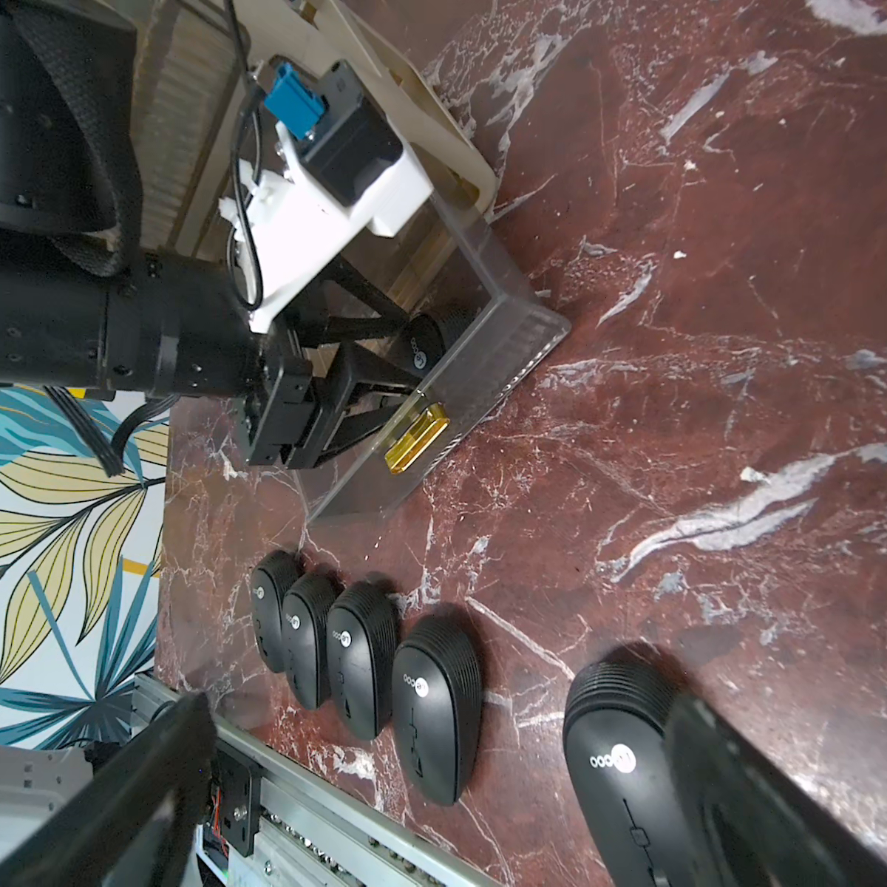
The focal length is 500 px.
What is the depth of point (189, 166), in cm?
23.0
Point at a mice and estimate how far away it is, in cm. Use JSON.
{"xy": [311, 596], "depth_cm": 38.9}
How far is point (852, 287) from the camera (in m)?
0.190
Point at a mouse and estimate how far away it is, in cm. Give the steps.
Location: (434, 660)
Opposite edges: (393, 712), (481, 707)
Size in pixels = sqrt((481 - 393)^2 + (712 - 707)^2) = 88 px
True size: about 5.5 cm
Distance from the camera = focal length * true size / size in pixels = 500 * 5.5 / 88 = 31.2 cm
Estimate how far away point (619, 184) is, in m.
0.263
